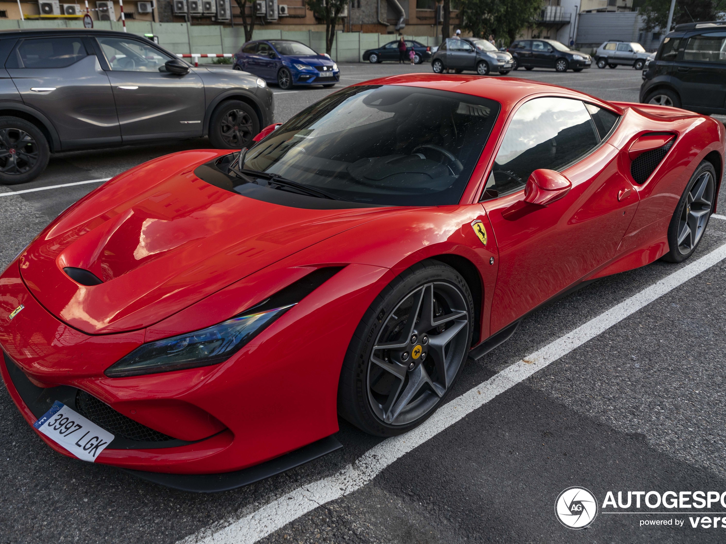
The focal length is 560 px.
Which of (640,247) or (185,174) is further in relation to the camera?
(640,247)

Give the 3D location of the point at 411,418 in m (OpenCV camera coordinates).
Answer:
(0.19, 0.59, 2.25)

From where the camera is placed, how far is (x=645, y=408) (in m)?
2.53

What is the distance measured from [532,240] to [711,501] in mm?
1190

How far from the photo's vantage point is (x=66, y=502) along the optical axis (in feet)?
6.14

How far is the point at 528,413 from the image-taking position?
96.9 inches

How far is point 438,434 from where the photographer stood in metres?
2.30

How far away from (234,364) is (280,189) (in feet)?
3.45

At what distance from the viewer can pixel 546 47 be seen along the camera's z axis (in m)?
26.6

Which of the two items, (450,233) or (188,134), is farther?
(188,134)

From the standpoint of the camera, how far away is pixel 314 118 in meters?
3.06

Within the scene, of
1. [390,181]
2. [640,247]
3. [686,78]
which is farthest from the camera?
[686,78]

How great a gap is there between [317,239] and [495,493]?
3.63 ft

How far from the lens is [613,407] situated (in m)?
2.53

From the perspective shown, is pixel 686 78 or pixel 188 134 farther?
pixel 686 78

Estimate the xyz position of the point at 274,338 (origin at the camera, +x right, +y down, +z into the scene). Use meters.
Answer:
(-0.27, 0.21, 1.74)

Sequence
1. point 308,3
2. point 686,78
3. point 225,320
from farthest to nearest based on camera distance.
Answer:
point 308,3 > point 686,78 > point 225,320

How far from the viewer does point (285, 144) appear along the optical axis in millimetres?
2914

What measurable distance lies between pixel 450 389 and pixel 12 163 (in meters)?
5.51

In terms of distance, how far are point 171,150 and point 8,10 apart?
27.3m

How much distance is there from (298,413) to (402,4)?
47022 millimetres

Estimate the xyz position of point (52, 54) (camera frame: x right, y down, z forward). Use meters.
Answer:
(-3.37, -2.36, 6.00)

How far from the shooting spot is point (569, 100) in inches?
121
